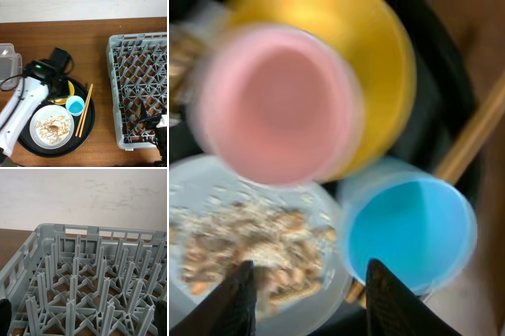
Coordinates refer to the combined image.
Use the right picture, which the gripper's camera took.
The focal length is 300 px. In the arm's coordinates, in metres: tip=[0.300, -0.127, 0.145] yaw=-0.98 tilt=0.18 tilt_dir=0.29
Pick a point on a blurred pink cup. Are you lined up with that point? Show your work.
Blurred pink cup: at (280, 103)
Going straight down, the gripper lands at: (302, 159)
Offset right in the image ≈ -0.016 m
Offset up in the image ≈ 0.043 m
Image right, in the arm's axes = (cos(yaw), sin(yaw)) = (cos(-0.98), sin(-0.98)) = (0.557, -0.830)
Image up, in the arm's axes = (-sin(yaw), cos(yaw)) = (0.830, 0.557)
Move = offset right * image right + offset up * image up = -0.016 * (0.557, -0.830) + 0.043 * (0.830, 0.557) = (0.027, 0.037) m
Goal = tip + move = (0.300, -0.127) + (0.027, 0.037) = (0.327, -0.090) m
Length of the move = sqrt(0.027^2 + 0.037^2) = 0.046 m
Lined up (within 0.02 m)? 0.046 >= 0.02, so no
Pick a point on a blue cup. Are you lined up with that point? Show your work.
Blue cup: at (410, 234)
Going straight down, the gripper lands at: (302, 159)
Offset right in the image ≈ 0.078 m
Offset up in the image ≈ -0.049 m
Image right, in the arm's axes = (cos(yaw), sin(yaw)) = (cos(-0.98), sin(-0.98)) = (0.557, -0.830)
Image up, in the arm's axes = (-sin(yaw), cos(yaw)) = (0.830, 0.557)
Move = offset right * image right + offset up * image up = 0.078 * (0.557, -0.830) + (-0.049) * (0.830, 0.557) = (0.003, -0.092) m
Goal = tip + move = (0.300, -0.127) + (0.003, -0.092) = (0.303, -0.219) m
Length of the move = sqrt(0.003^2 + (-0.092)^2) = 0.092 m
Lined up (within 0.02 m)? 0.092 >= 0.02, so no
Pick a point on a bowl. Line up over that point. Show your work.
Bowl: at (383, 66)
Going straight down, the gripper lands at: (302, 159)
Offset right in the image ≈ 0.050 m
Offset up in the image ≈ 0.068 m
Image right, in the arm's axes = (cos(yaw), sin(yaw)) = (cos(-0.98), sin(-0.98)) = (0.557, -0.830)
Image up, in the arm's axes = (-sin(yaw), cos(yaw)) = (0.830, 0.557)
Move = offset right * image right + offset up * image up = 0.050 * (0.557, -0.830) + 0.068 * (0.830, 0.557) = (0.084, -0.004) m
Goal = tip + move = (0.300, -0.127) + (0.084, -0.004) = (0.384, -0.131) m
Length of the move = sqrt(0.084^2 + (-0.004)^2) = 0.084 m
Lined up already (within 0.02 m)? 0.084 >= 0.02, so no
